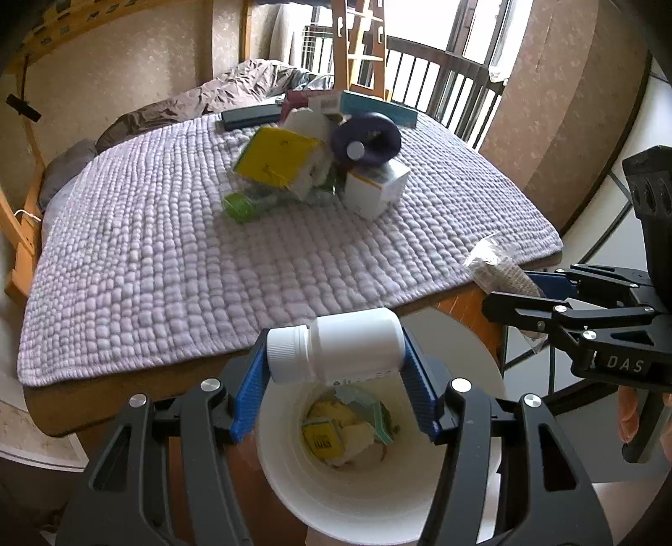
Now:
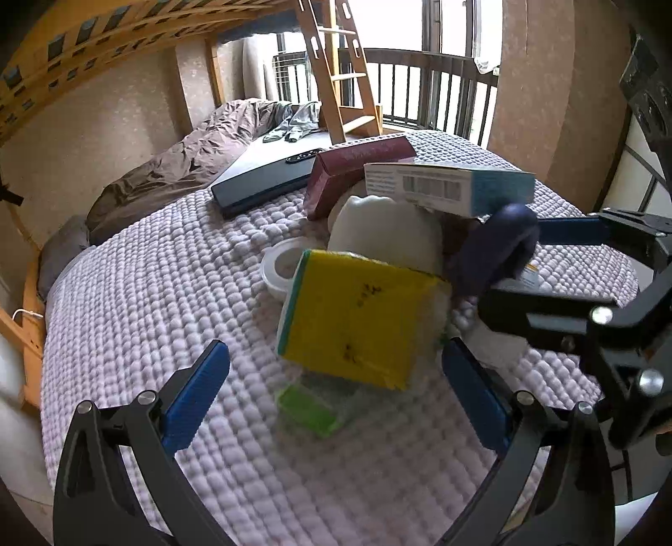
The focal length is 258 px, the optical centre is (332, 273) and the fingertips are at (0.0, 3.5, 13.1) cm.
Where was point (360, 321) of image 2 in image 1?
[275, 154]
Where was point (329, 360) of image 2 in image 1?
[256, 171]
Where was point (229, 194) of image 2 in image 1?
[232, 116]
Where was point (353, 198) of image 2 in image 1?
[294, 111]
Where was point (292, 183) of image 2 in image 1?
[277, 116]
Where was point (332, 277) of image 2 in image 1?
[267, 136]
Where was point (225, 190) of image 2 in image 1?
[231, 114]
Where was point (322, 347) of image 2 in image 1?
[254, 166]
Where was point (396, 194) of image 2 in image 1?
[316, 109]
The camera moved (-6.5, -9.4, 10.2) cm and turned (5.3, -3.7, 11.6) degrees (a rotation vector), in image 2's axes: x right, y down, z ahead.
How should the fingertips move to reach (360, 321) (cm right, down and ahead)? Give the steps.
Same point in image 1: (275, 154)
Lens distortion: too large to triangulate
Estimated depth ≈ 10.7 cm
Right of the camera = (x - centre x) × depth / focal length = (360 - 332) × 10.7 / 258 = 1.2 cm
Down from the camera = (y - centre y) × depth / focal length = (321 - 273) × 10.7 / 258 = 2.0 cm
Offset = (right, down, depth) - fingertips = (1.2, 2.0, 10.7) - (0.0, 3.5, 13.1) = (1.2, -1.5, -2.4) cm
Between the fingers? no
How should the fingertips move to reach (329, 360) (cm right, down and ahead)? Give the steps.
Same point in image 1: (256, 171)
Lens distortion: too large to triangulate
Estimated depth ≈ 11.1 cm
Right of the camera ≈ -0.2 cm
Down from the camera ≈ 3.9 cm
Offset = (right, down, depth) - fingertips = (-0.2, 3.9, 11.1) - (0.0, 3.5, 13.1) = (-0.2, 0.4, -2.0) cm
Between the fingers? yes
